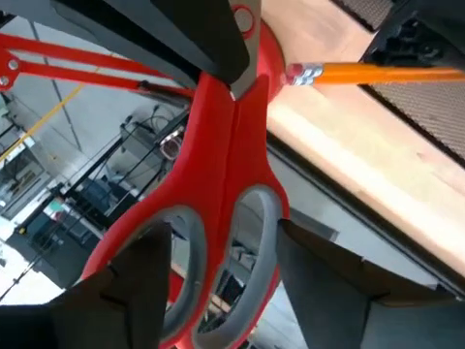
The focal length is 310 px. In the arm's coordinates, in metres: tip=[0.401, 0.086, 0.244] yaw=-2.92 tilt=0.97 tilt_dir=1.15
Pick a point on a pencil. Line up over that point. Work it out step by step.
Pencil: at (383, 72)
Going straight down, the gripper lands at: (392, 29)
Offset right in the image ≈ 0.008 m (measured parallel to the ground, though from here the point appears left of the landing spot)
Offset up in the image ≈ -0.023 m
Image right, in the arm's axes = (cos(yaw), sin(yaw)) = (cos(-2.92), sin(-2.92)) = (-0.976, -0.220)
Image up, in the arm's axes = (-sin(yaw), cos(yaw)) = (0.220, -0.976)
Move = offset right × image right + offset up × image up = 0.008 × (-0.976, -0.220) + (-0.023) × (0.220, -0.976) = (-0.013, 0.021) m
Target = tip + move = (0.401, 0.086) + (-0.013, 0.021) = (0.388, 0.107) m
Distance to move = √((-0.013)² + 0.021²) = 0.025 m
Lined up to begin with (within 0.02 m)? 0.025 ≥ 0.02, so no
